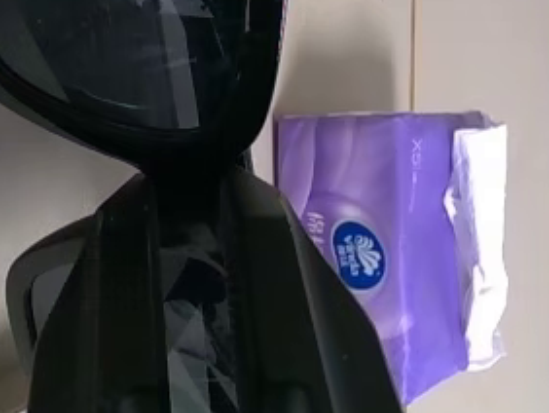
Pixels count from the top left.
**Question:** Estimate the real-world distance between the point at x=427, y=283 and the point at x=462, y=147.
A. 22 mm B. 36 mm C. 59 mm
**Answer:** C

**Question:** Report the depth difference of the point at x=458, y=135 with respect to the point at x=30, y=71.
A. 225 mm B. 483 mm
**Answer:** A

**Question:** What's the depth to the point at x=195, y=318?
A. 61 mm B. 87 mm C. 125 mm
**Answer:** C

